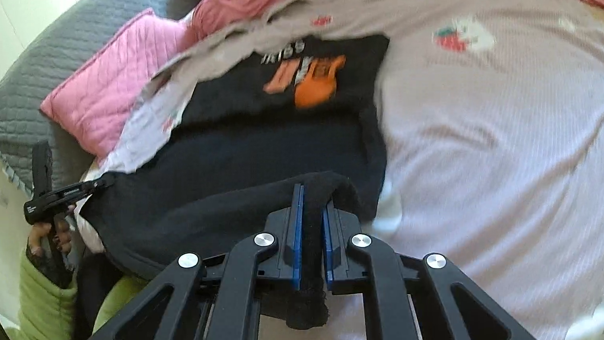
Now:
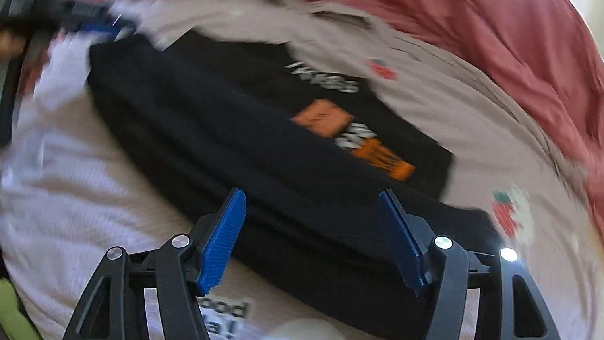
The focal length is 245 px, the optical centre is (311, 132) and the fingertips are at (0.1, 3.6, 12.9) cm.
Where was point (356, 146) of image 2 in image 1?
[304, 75]
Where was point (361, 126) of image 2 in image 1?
[306, 59]
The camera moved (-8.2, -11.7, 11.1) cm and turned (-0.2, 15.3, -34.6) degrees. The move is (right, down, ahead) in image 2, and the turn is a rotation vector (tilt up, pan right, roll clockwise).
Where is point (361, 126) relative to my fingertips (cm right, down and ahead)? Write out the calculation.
Same point in image 1: (306, 59)
Lens distortion: small
Corrected for the turn = (306, 59) rotated by (0.2, -15.3, 34.6) degrees = (287, 48)
Disparity in y = 48 - 126 = -78 px
Pixels from centre = 48 - 132 = -84 px
Depth = (focal length * move down - pixels from centre * move ahead) / disparity = (245 * (-11.7) - (-84) * 11.1) / (-78) = (-2866.5 - (-932.4)) / (-78) = -1934.1 / (-78) = 24.8 cm
Right of the camera = (x - centre x) * depth / focal length = (361 - 311) * 24.8 / 245 = 5.1 cm
Down from the camera = (y - centre y) * depth / focal length = (126 - 132) * 24.8 / 245 = -0.6 cm
Offset = (right, down, depth) - fingertips = (5.1, -0.6, 24.8) - (0.1, 3.6, 12.9) = (5.0, -4.2, 11.9) cm
Would closing now pinch that exact spot? no
